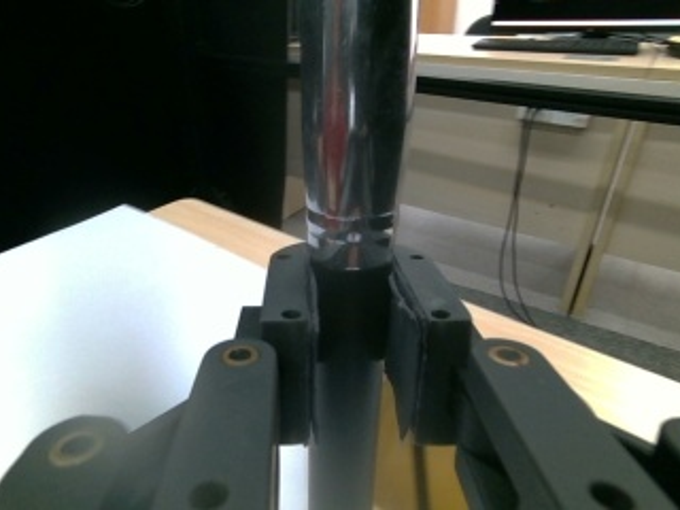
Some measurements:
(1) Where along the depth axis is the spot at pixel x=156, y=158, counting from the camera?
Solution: About 1349 mm.
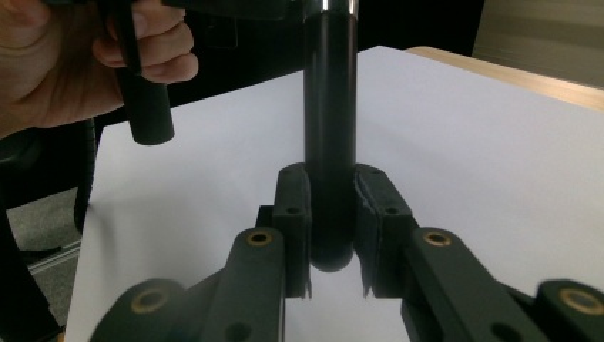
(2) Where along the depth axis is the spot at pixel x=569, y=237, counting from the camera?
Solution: About 204 mm.
